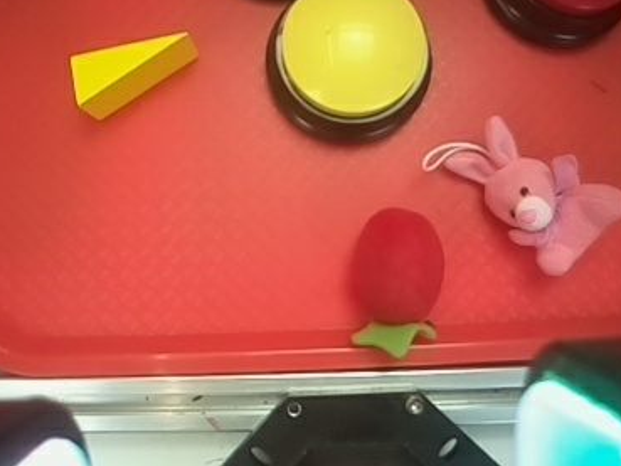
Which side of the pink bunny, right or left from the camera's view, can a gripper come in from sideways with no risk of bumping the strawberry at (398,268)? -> right
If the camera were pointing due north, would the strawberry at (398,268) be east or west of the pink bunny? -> west
